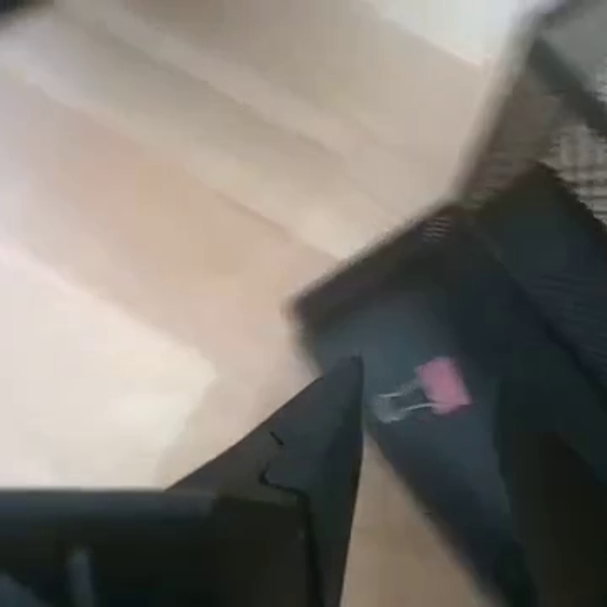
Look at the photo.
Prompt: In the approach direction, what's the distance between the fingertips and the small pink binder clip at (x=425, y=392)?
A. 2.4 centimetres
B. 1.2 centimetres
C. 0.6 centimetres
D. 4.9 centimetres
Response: D. 4.9 centimetres

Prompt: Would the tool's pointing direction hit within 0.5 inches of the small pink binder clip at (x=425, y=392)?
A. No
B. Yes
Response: A. No

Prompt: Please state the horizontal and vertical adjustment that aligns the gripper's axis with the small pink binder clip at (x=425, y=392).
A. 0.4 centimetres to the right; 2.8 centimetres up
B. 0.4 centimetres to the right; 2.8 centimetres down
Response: B. 0.4 centimetres to the right; 2.8 centimetres down

